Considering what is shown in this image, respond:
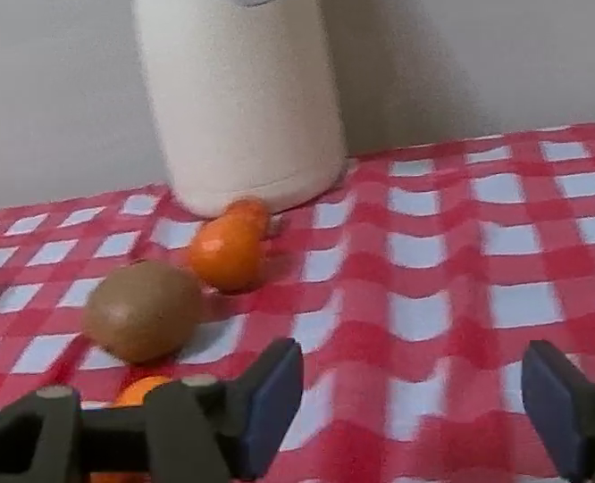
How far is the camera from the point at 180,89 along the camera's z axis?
42.0 centimetres

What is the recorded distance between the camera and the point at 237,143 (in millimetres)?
426

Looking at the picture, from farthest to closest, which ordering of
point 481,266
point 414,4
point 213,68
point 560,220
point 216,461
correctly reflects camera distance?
point 414,4, point 213,68, point 560,220, point 481,266, point 216,461

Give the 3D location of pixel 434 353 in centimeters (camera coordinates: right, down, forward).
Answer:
(5.6, 4.7, 27.2)

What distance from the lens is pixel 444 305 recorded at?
30.4 centimetres

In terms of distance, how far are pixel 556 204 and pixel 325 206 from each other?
0.488 ft

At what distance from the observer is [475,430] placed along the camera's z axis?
0.728ft

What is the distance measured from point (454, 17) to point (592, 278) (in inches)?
11.33

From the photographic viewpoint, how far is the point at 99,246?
0.457m

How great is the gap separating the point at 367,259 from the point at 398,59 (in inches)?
9.68

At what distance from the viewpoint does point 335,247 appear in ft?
1.267

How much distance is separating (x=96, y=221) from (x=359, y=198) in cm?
21.2

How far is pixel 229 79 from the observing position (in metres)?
0.409

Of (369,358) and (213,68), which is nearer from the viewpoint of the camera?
(369,358)

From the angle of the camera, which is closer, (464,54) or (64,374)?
(64,374)

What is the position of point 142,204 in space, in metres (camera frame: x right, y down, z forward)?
(-0.121, -0.027, 0.511)

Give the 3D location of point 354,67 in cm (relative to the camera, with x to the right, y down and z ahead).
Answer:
(4.5, -14.3, 53.4)

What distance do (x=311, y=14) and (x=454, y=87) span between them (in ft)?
0.544

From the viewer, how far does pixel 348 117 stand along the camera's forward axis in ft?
1.815

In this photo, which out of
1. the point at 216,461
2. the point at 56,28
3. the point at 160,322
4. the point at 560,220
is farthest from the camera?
the point at 56,28

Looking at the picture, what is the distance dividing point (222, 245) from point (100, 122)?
296 millimetres

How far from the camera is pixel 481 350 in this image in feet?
0.879

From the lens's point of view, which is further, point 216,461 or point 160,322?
point 160,322
